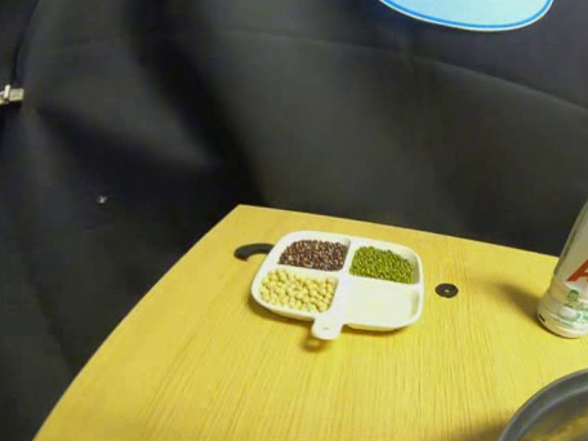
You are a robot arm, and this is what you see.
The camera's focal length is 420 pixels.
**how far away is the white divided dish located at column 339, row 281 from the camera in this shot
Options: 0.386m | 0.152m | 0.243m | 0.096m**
0.386m

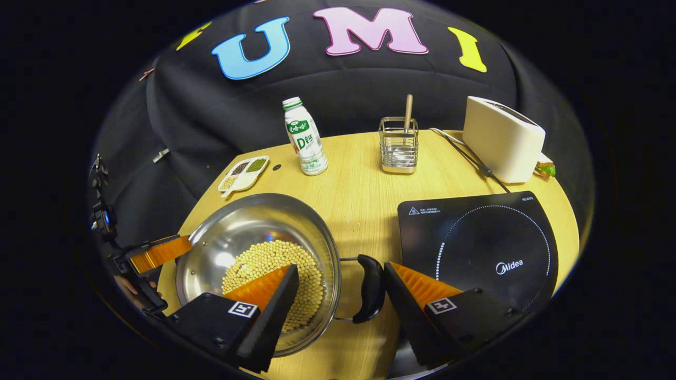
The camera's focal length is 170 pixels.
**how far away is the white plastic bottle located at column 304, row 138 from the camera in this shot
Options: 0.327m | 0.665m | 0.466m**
0.327m

